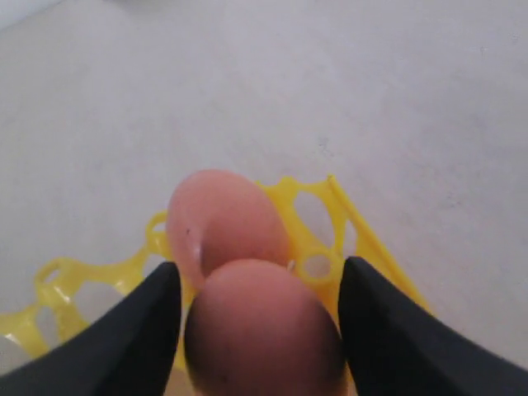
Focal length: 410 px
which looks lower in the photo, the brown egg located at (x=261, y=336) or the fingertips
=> In the photo, the brown egg located at (x=261, y=336) appears lower than the fingertips.
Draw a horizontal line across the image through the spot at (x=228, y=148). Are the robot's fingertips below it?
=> Yes.
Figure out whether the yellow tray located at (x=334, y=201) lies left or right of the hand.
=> Right!
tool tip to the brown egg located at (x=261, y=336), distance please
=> I estimate 3 cm.
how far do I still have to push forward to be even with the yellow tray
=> It's 9 cm.
